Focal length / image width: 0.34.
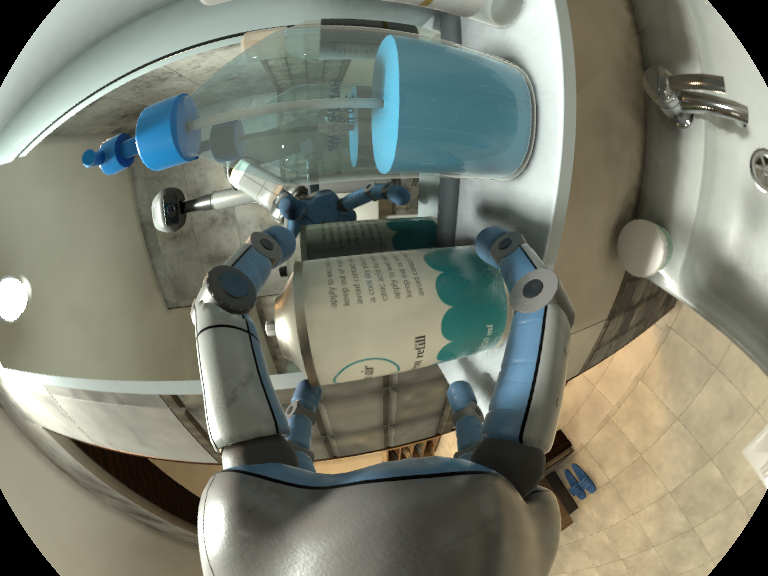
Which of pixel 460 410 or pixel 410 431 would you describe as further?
pixel 410 431

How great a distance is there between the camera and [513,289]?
6.5cm

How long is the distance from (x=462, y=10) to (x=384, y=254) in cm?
12.7

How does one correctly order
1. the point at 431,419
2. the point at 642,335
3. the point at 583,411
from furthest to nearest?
the point at 583,411, the point at 642,335, the point at 431,419

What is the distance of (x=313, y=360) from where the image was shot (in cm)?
10.1

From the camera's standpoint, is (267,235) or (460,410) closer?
(267,235)

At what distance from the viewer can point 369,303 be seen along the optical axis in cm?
10.5

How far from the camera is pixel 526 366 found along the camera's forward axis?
0.152ft

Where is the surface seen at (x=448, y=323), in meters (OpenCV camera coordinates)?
(0.028, 0.016, 0.111)

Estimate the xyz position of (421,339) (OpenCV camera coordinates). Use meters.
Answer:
(0.016, 0.022, 0.110)

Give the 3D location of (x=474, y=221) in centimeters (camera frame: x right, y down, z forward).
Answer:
(5.4, -3.9, 14.5)

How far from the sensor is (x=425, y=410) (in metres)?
0.287

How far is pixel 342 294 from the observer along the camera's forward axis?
0.342 feet

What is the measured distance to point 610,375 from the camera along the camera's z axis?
93.6cm

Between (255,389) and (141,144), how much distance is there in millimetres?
94

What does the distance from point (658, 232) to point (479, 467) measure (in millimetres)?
339

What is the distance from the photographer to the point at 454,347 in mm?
118

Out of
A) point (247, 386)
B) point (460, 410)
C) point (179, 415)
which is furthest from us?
point (179, 415)

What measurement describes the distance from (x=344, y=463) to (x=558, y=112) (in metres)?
4.561

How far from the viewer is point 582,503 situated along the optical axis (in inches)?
36.19

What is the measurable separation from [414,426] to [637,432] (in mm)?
1389

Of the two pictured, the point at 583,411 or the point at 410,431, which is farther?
the point at 583,411

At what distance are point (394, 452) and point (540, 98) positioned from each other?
4.178 meters
